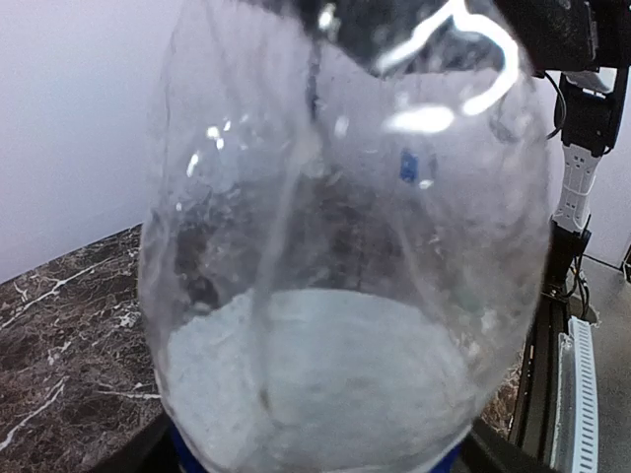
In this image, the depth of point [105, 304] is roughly 16.2in.
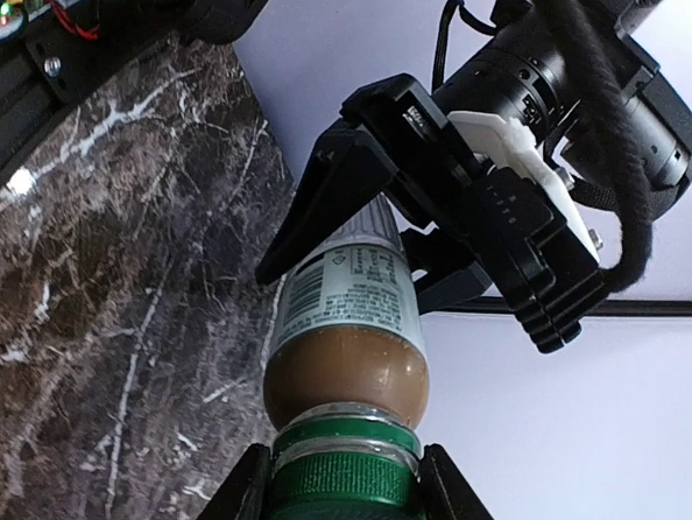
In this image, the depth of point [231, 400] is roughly 18.9in.
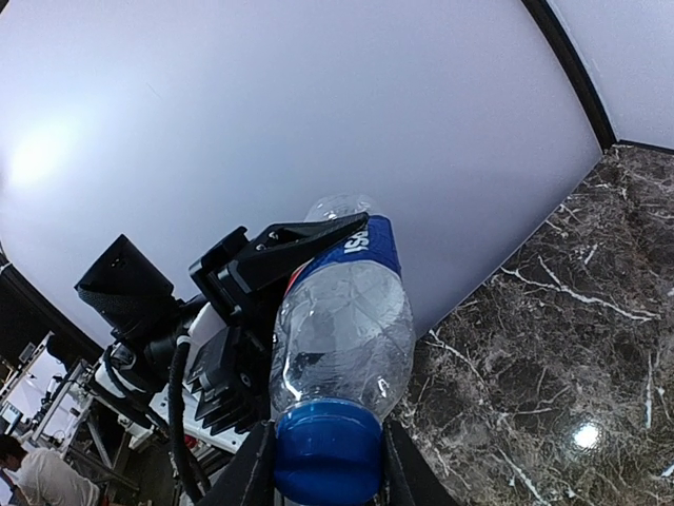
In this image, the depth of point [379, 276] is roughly 5.8in.
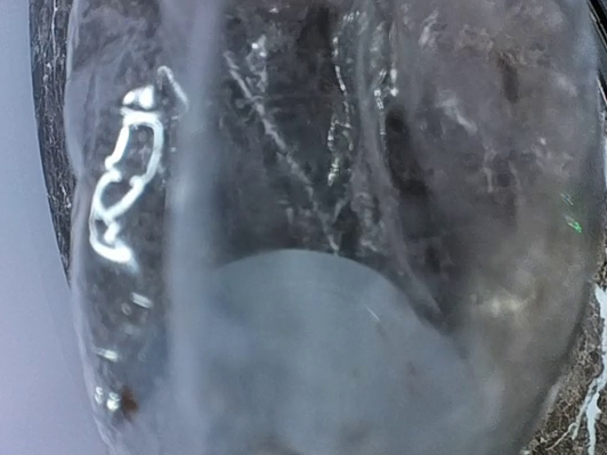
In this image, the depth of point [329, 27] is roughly 9.1in.
